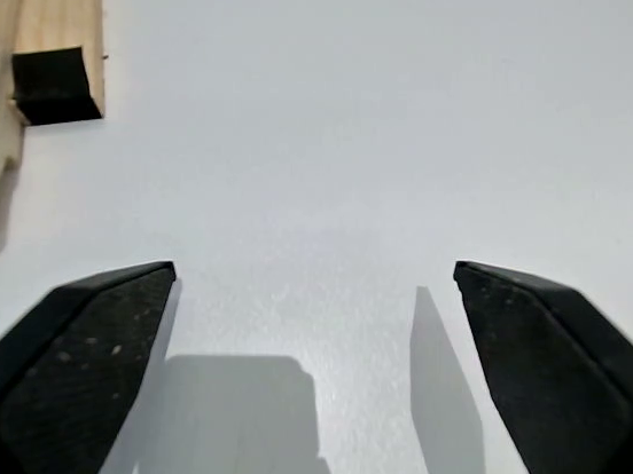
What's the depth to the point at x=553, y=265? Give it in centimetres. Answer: roughly 13.0 centimetres
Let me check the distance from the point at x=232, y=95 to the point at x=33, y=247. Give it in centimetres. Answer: roughly 9.2 centimetres
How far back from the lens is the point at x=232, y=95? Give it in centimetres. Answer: roughly 14.9 centimetres
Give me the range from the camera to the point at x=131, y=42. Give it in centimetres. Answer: roughly 15.4 centimetres
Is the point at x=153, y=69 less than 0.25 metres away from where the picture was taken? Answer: yes
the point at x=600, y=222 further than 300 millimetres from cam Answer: no
